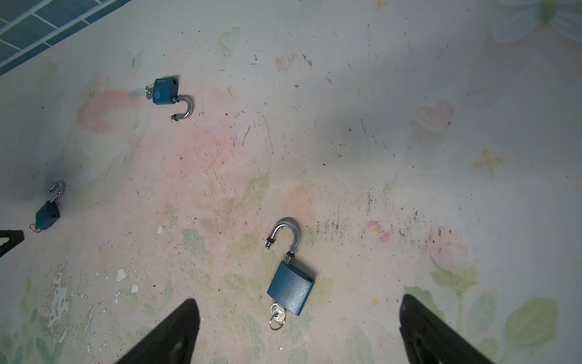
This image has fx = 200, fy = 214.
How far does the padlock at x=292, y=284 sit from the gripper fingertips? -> 144 millimetres
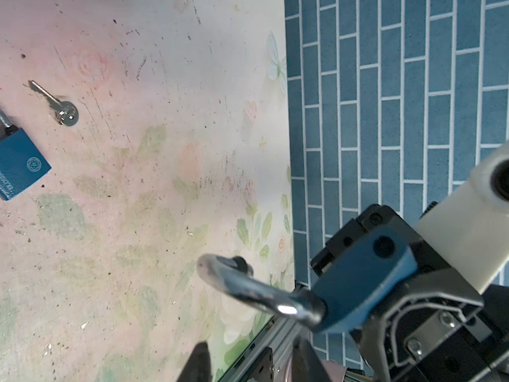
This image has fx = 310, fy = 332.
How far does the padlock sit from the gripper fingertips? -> 217 millimetres
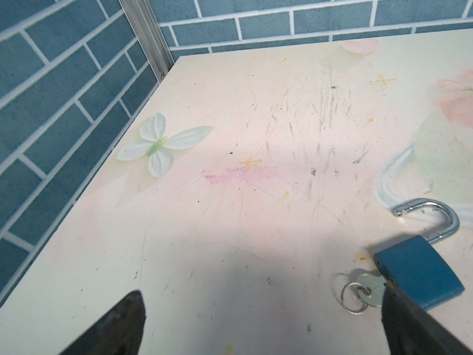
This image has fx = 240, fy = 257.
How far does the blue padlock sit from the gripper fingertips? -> 116 millimetres
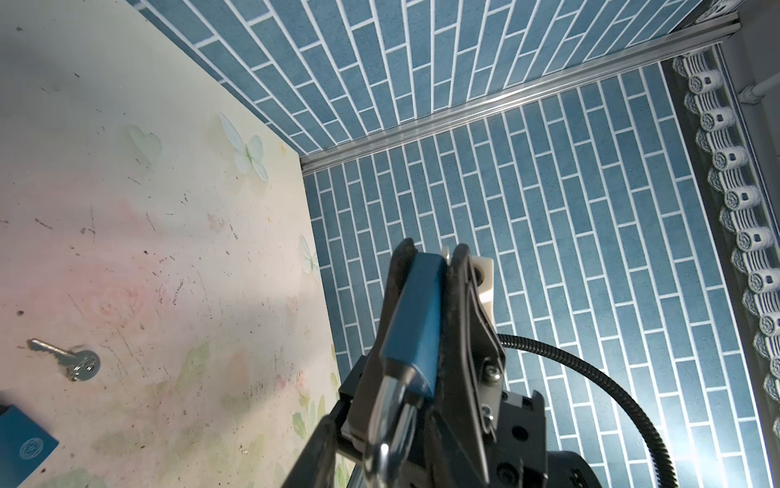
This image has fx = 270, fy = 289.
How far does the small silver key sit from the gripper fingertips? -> 237 millimetres
